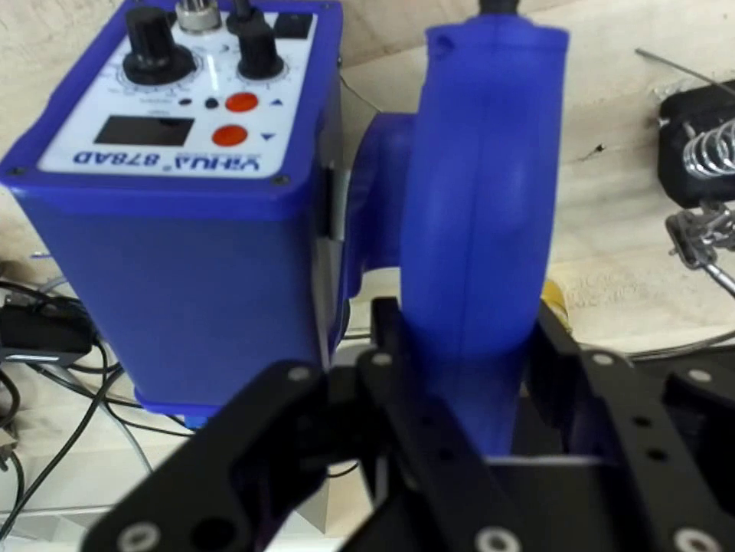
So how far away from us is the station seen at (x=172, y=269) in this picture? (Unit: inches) 7.7
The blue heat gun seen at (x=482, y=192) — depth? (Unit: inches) 4.9
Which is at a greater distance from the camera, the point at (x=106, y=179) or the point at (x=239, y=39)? point at (x=239, y=39)
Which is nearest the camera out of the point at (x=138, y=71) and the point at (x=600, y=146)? point at (x=138, y=71)
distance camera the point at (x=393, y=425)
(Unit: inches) 3.8
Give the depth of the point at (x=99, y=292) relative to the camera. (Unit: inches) 8.2
